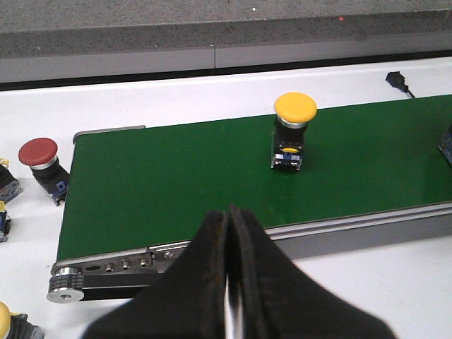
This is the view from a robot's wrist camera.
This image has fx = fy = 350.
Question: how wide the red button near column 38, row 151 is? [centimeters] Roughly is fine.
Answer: 4 cm

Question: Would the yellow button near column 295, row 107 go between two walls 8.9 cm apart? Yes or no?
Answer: yes

